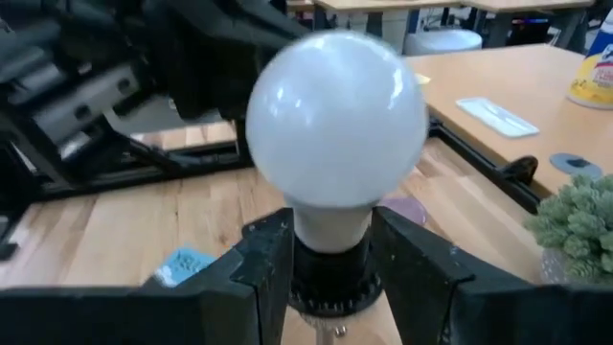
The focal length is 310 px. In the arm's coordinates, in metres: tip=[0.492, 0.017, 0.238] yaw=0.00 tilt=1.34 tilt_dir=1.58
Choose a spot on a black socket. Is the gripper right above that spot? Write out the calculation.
Black socket: pixel (329, 278)
Where the gripper would land: (335, 224)
Offset right in the picture ≈ -0.003 m
Offset up in the picture ≈ -0.007 m
Picture right, in the arm's axes = (cos(yaw), sin(yaw)) = (cos(0.00), sin(0.00)) = (1.000, 0.000)
Picture up, in the arm's axes = (-sin(yaw), cos(yaw)) = (0.000, 1.000)
Move = offset right · picture right + offset up · picture up = -0.003 · (1.000, 0.000) + (-0.007) · (0.000, 1.000) = (-0.003, -0.007) m
Goal = tip + move = (0.492, 0.017) + (-0.003, -0.007) = (0.489, 0.010) m
Distance to move = √((-0.003)² + (-0.007)²) = 0.008 m
Lined up (within 0.02 m)? 0.008 < 0.02, so yes
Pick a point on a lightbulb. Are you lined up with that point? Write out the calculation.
Lightbulb: pixel (334, 121)
Where the gripper would land: (335, 224)
Offset right in the picture ≈ -0.002 m
Offset up in the picture ≈ -0.010 m, after correcting for the viewing angle (in raw pixels, the point is above the landing spot)
Picture right, in the arm's axes = (cos(yaw), sin(yaw)) = (cos(0.00), sin(0.00)) = (1.000, 0.000)
Picture up, in the arm's axes = (-sin(yaw), cos(yaw)) = (0.000, 1.000)
Move = offset right · picture right + offset up · picture up = -0.002 · (1.000, 0.000) + (-0.010) · (0.000, 1.000) = (-0.002, -0.010) m
Goal = tip + move = (0.492, 0.017) + (-0.002, -0.010) = (0.490, 0.007) m
Distance to move = √((-0.002)² + (-0.010)²) = 0.010 m
Lined up (within 0.02 m)? 0.010 < 0.02, so yes
